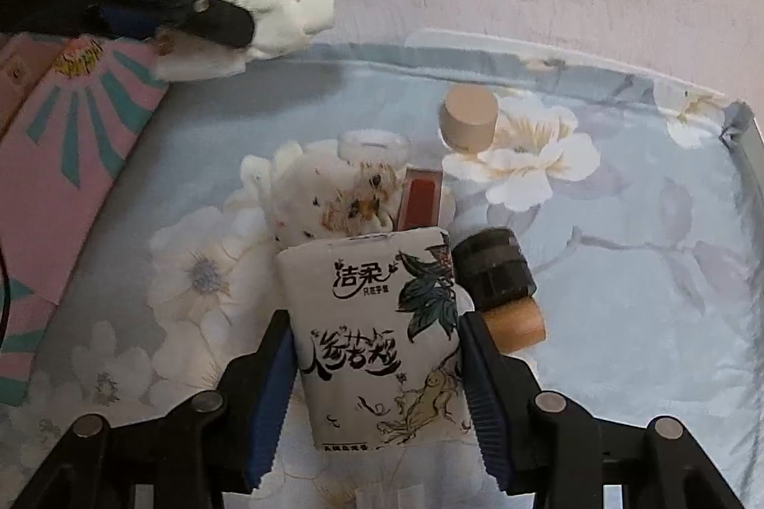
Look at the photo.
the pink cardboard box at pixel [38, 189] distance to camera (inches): 7.5
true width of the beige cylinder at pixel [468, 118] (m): 0.036
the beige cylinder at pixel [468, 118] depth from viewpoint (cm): 23.9
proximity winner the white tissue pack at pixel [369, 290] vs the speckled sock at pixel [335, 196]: white tissue pack
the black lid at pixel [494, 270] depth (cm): 18.0
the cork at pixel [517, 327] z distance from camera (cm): 16.8
